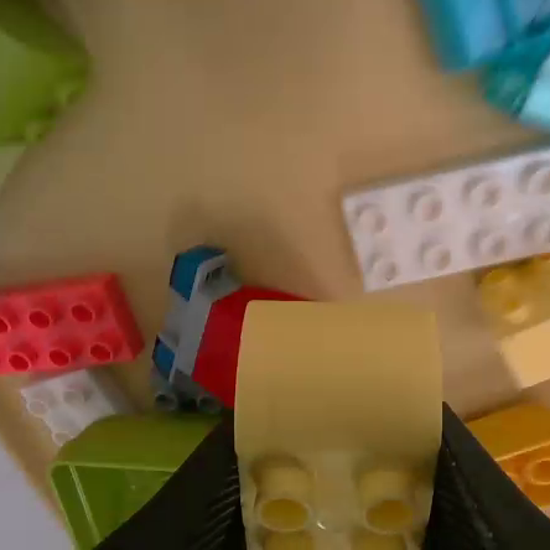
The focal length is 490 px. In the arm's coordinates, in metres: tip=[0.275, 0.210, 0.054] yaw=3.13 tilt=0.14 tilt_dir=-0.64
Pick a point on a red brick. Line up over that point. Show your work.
Red brick: at (43, 326)
Where the gripper would land: (336, 432)
Offset right in the picture ≈ -0.113 m
Offset up in the picture ≈ -0.018 m, after correcting for the viewing angle (in raw pixels, the point is above the landing spot)
Picture right, in the arm's axes = (cos(yaw), sin(yaw)) = (cos(3.13), sin(3.13)) = (-1.000, 0.012)
Picture up, in the arm's axes = (-sin(yaw), cos(yaw)) = (-0.012, -1.000)
Move = offset right × picture right + offset up × picture up = -0.113 × (-1.000, 0.012) + (-0.018) × (-0.012, -1.000) = (0.113, 0.017) m
Target = tip + move = (0.275, 0.210) + (0.113, 0.017) = (0.388, 0.227) m
Length of the move = √(0.113² + 0.017²) = 0.114 m
Already lined up (within 0.02 m)? 0.114 ≥ 0.02, so no
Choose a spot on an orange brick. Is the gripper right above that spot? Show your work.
Orange brick: at (541, 453)
Where the gripper would land: (336, 432)
Offset right in the picture ≈ 0.067 m
Offset up in the picture ≈ -0.063 m
Picture right, in the arm's axes = (cos(yaw), sin(yaw)) = (cos(3.13), sin(3.13)) = (-1.000, 0.012)
Picture up, in the arm's axes = (-sin(yaw), cos(yaw)) = (-0.012, -1.000)
Move = offset right × picture right + offset up × picture up = 0.067 × (-1.000, 0.012) + (-0.063) × (-0.012, -1.000) = (-0.066, 0.064) m
Target = tip + move = (0.275, 0.210) + (-0.066, 0.064) = (0.209, 0.274) m
Length of the move = √((-0.066)² + 0.064²) = 0.092 m
Lined up (within 0.02 m)? 0.092 ≥ 0.02, so no
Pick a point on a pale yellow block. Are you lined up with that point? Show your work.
Pale yellow block: at (337, 384)
Where the gripper would land: (336, 432)
Offset right in the picture ≈ 0.001 m
Offset up in the picture ≈ 0.020 m
Picture right, in the arm's axes = (cos(yaw), sin(yaw)) = (cos(3.13), sin(3.13)) = (-1.000, 0.012)
Picture up, in the arm's axes = (-sin(yaw), cos(yaw)) = (-0.012, -1.000)
Move = offset right × picture right + offset up × picture up = 0.001 × (-1.000, 0.012) + 0.020 × (-0.012, -1.000) = (-0.001, -0.020) m
Target = tip + move = (0.275, 0.210) + (-0.001, -0.020) = (0.274, 0.190) m
Length of the move = √((-0.001)² + (-0.020)²) = 0.02002 m
Lined up (within 0.02 m)? 0.02002 ≥ 0.02, so no
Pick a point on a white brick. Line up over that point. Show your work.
White brick: at (522, 205)
Where the gripper would land: (336, 432)
Offset right in the picture ≈ 0.049 m
Offset up in the picture ≈ 0.029 m
Picture right, in the arm's axes = (cos(yaw), sin(yaw)) = (cos(3.13), sin(3.13)) = (-1.000, 0.012)
Picture up, in the arm's axes = (-sin(yaw), cos(yaw)) = (-0.012, -1.000)
Move = offset right × picture right + offset up × picture up = 0.049 × (-1.000, 0.012) + 0.029 × (-0.012, -1.000) = (-0.049, -0.028) m
Target = tip + move = (0.275, 0.210) + (-0.049, -0.028) = (0.226, 0.182) m
Length of the move = √((-0.049)² + (-0.028)²) = 0.056 m
Already lined up (within 0.02 m)? 0.056 ≥ 0.02, so no
